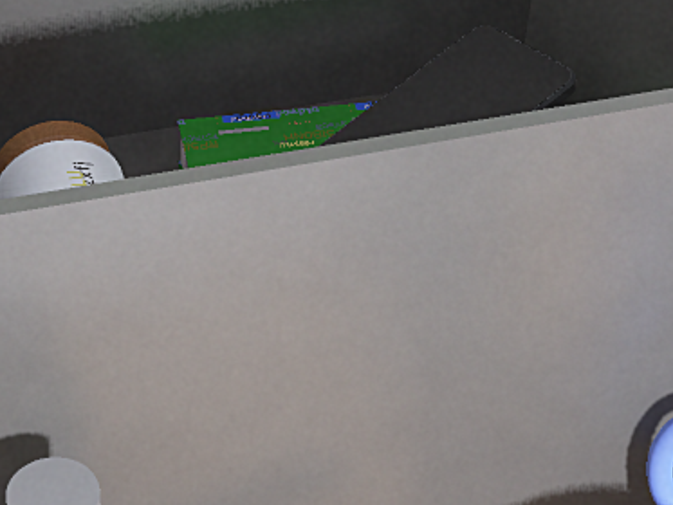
How far is point (379, 419) from where the picture was taken? Use mm. Reply in plain English.

I'd say 640 mm.

Please identify which of point (226, 139) and point (368, 341) is nearest the camera. Reply in plain English.

Should be point (368, 341).

Estimate how far from the lens point (83, 141) is. Use mm. Reply in plain English.

It's about 794 mm away.

Point (338, 161) is how far from the camera? Use mm. Reply in plain English.

About 547 mm.

Is the separation between point (619, 451) and the camera under 500 mm? Reply YES or NO.

NO

Does point (165, 426) lie beyond 300 mm of the camera? Reply YES or NO.

YES

